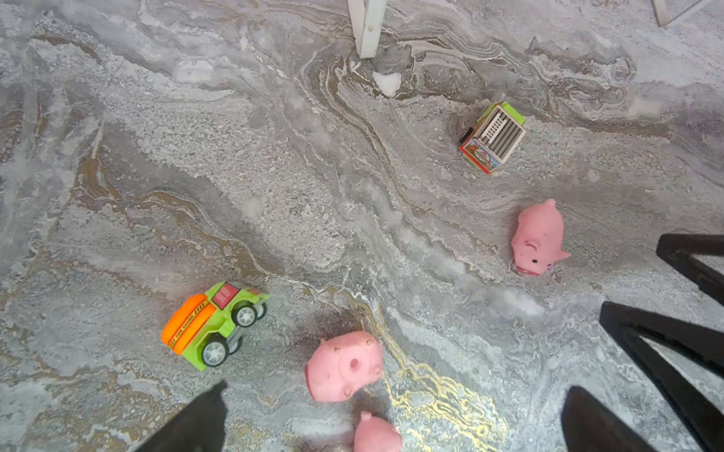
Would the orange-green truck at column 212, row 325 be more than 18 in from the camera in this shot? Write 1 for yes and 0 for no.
0
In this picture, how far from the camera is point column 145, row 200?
8.9 in.
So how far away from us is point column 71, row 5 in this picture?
9.1 in.
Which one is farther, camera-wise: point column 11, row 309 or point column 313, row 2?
Point column 313, row 2.
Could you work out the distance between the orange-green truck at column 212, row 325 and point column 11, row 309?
4.5 in.
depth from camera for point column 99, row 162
8.8 in.
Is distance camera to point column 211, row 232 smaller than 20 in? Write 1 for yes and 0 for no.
1
